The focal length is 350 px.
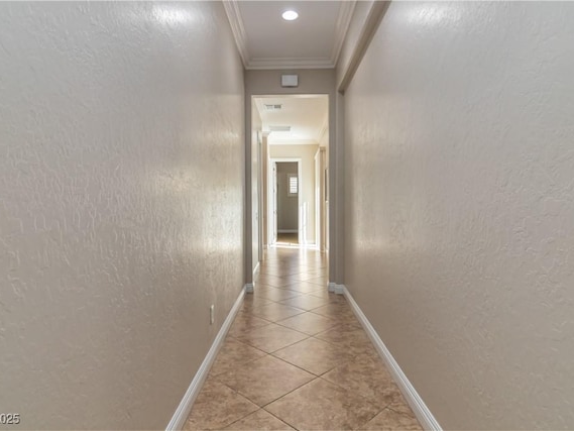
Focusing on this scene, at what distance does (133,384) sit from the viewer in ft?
3.82

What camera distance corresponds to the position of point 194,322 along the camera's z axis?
6.25ft

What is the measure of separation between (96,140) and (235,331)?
2363mm

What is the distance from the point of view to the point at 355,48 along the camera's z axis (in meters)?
2.95

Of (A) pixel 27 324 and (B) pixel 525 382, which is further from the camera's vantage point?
(B) pixel 525 382

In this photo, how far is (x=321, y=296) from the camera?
4.18m

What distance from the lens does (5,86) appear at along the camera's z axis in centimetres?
63

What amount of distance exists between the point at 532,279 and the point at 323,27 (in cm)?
321

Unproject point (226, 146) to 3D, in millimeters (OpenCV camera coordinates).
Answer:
(-507, -574, 2930)

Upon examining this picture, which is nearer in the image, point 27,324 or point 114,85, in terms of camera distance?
point 27,324

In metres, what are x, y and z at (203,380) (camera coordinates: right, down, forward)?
(-0.50, 0.98, 2.08)

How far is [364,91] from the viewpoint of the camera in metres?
3.00

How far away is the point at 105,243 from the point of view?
3.21 feet

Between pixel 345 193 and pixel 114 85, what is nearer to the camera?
pixel 114 85

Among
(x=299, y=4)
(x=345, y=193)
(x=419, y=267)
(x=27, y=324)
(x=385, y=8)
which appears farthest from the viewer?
(x=345, y=193)

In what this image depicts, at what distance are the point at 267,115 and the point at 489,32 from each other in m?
5.56

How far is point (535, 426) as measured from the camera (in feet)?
3.09

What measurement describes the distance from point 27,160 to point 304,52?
150 inches

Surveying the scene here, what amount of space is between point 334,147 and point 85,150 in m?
3.61

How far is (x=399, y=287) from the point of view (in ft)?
6.82

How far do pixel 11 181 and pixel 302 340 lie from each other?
248 centimetres

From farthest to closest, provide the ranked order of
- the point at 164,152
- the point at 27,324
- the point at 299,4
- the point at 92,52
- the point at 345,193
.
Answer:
1. the point at 345,193
2. the point at 299,4
3. the point at 164,152
4. the point at 92,52
5. the point at 27,324

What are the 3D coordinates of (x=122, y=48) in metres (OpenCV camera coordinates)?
(-0.50, -0.51, 1.07)
